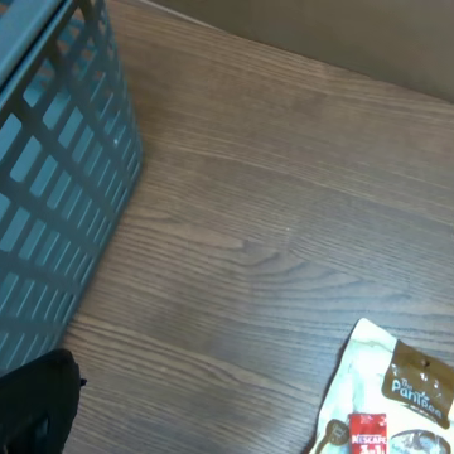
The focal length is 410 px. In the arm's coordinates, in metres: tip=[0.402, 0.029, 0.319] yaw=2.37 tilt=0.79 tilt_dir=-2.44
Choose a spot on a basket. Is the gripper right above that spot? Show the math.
Basket: pixel (13, 139)
Spot straight below the gripper: (255, 368)
Error right in the picture ≈ -0.135 m
Error up in the picture ≈ 0.111 m
Picture right, in the arm's axes = (cos(yaw), sin(yaw)) = (cos(2.37), sin(2.37)) = (-0.717, 0.697)
Picture up, in the arm's axes = (-sin(yaw), cos(yaw)) = (-0.697, -0.717)
Move = error right · picture right + error up · picture up = -0.135 · (-0.717, 0.697) + 0.111 · (-0.697, -0.717) = (0.019, -0.174) m
New position = tip + move = (0.402, 0.029) + (0.019, -0.174) = (0.421, -0.145) m
Distance to move = √(0.019² + (-0.174)²) = 0.175 m
Lined up (within 0.02 m)? 0.175 ≥ 0.02, so no
